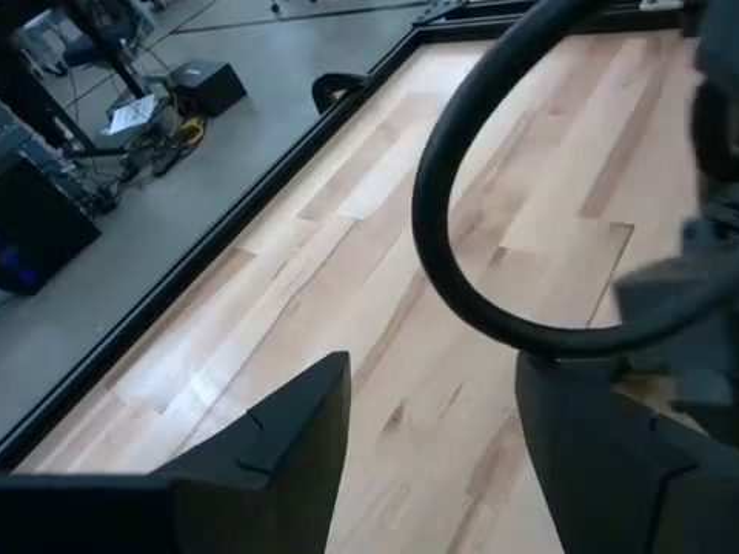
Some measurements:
Question: What depth does the camera see the spot at pixel 424,65 at, in feet?
Answer: Roughly 2.1ft.

Question: The spot at pixel 185,191 is how far from the camera, in feet?
Answer: Close to 8.9ft.

Question: Report the depth value at the spot at pixel 219,166. In feet, please.
Answer: I'd estimate 9.0ft.

Question: What's the distance from my viewpoint to the spot at pixel 622,490, in feet?
Answer: 0.2ft.

Question: what is distance of the spot at pixel 173,31 to the camera
In feet, please.
Answer: About 15.2ft.

Question: Who's closer to the camera, the spot at pixel 251,174 or the spot at pixel 217,99?
Answer: The spot at pixel 251,174 is in front.

Question: Could you tell me how far apart the spot at pixel 173,31 and the spot at pixel 217,99 really are, in feet?
Answer: Around 6.5ft.

